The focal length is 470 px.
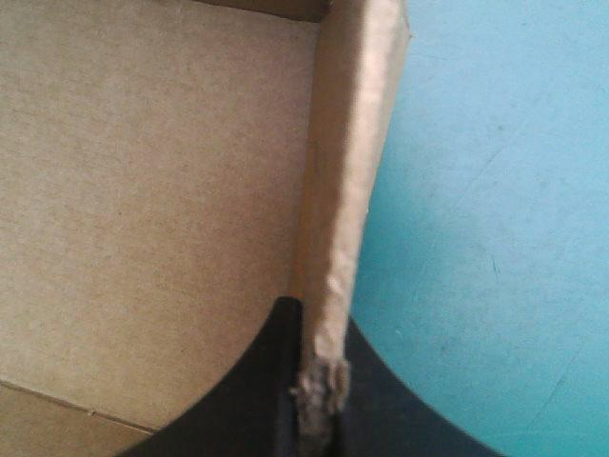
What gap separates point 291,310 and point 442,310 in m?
0.110

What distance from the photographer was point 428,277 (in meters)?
0.197

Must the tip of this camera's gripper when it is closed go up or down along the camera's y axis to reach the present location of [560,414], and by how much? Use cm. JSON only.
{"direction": "down", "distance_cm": 5.4}

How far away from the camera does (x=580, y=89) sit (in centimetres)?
18.0

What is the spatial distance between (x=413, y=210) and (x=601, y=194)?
7.1 centimetres

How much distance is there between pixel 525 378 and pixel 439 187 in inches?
3.42

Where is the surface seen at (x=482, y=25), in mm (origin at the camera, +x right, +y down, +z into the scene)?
(69, -70, 183)

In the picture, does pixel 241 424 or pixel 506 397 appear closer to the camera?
pixel 241 424

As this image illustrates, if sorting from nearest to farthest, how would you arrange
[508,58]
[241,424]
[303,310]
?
[241,424] → [303,310] → [508,58]

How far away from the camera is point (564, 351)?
193 millimetres

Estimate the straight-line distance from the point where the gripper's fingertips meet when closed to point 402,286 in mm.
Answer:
86

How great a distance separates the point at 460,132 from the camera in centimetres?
18.9

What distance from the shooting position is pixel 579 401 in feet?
0.637

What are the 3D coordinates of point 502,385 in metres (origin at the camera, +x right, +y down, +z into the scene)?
(0.083, 0.074, 0.197)

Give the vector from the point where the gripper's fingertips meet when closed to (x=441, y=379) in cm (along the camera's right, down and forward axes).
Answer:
(5.7, 4.1, 7.8)

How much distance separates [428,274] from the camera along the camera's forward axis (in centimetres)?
19.7

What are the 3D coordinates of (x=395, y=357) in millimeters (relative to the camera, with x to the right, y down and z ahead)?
(39, 64, 201)

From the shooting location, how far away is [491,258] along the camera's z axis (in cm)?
19.3

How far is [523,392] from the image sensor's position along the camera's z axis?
0.197 m

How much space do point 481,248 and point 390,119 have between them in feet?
0.213

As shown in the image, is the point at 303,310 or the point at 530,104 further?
the point at 530,104

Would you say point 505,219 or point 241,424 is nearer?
point 241,424

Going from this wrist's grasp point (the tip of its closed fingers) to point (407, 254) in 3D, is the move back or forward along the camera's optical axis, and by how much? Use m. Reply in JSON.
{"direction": "forward", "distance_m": 0.074}

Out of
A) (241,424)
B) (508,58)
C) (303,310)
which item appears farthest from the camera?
(508,58)

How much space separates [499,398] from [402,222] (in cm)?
8.4

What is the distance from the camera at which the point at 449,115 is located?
7.45 inches

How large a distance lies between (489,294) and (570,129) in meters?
0.072
